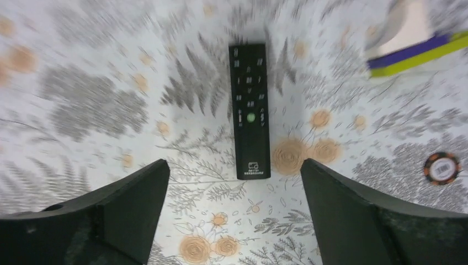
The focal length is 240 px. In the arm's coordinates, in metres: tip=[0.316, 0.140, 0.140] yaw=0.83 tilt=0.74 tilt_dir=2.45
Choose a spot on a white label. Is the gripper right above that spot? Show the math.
White label: pixel (442, 167)
Where the gripper would land: (241, 137)
Offset right in the picture: about 0.233 m
Offset up in the picture: about -0.037 m
Picture right, in the arm's axes = (cos(yaw), sin(yaw)) = (cos(0.83), sin(0.83)) = (0.675, 0.738)
Picture up, in the arm's axes = (-sin(yaw), cos(yaw)) = (-0.738, 0.675)
Move = offset right * picture right + offset up * picture up = 0.233 * (0.675, 0.738) + (-0.037) * (-0.738, 0.675) = (0.185, 0.147) m
New position = tip + move = (0.316, 0.140) + (0.185, 0.147) = (0.501, 0.287) m
Distance to move = sqrt(0.185^2 + 0.147^2) = 0.236 m
Lined up (within 0.02 m)? 0.236 >= 0.02, so no
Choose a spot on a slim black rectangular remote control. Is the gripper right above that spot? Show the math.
Slim black rectangular remote control: pixel (249, 118)
Where the gripper would land: (241, 137)
Offset right in the picture: about 0.009 m
Offset up in the picture: about 0.021 m
Picture right, in the arm's axes = (cos(yaw), sin(yaw)) = (cos(0.83), sin(0.83)) = (0.675, 0.738)
Picture up, in the arm's axes = (-sin(yaw), cos(yaw)) = (-0.738, 0.675)
Move = offset right * picture right + offset up * picture up = 0.009 * (0.675, 0.738) + 0.021 * (-0.738, 0.675) = (-0.009, 0.021) m
New position = tip + move = (0.316, 0.140) + (-0.009, 0.021) = (0.307, 0.161) m
Distance to move = sqrt((-0.009)^2 + 0.021^2) = 0.023 m
Lined up (within 0.02 m)? 0.023 >= 0.02, so no
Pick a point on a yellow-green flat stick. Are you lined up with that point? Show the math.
Yellow-green flat stick: pixel (418, 58)
Where the gripper would land: (241, 137)
Offset right in the picture: about 0.171 m
Offset up in the picture: about 0.079 m
Picture right, in the arm's axes = (cos(yaw), sin(yaw)) = (cos(0.83), sin(0.83)) = (0.675, 0.738)
Picture up, in the arm's axes = (-sin(yaw), cos(yaw)) = (-0.738, 0.675)
Move = offset right * picture right + offset up * picture up = 0.171 * (0.675, 0.738) + 0.079 * (-0.738, 0.675) = (0.057, 0.180) m
New position = tip + move = (0.316, 0.140) + (0.057, 0.180) = (0.373, 0.320) m
Distance to move = sqrt(0.057^2 + 0.180^2) = 0.189 m
Lined up (within 0.02 m)? 0.189 >= 0.02, so no
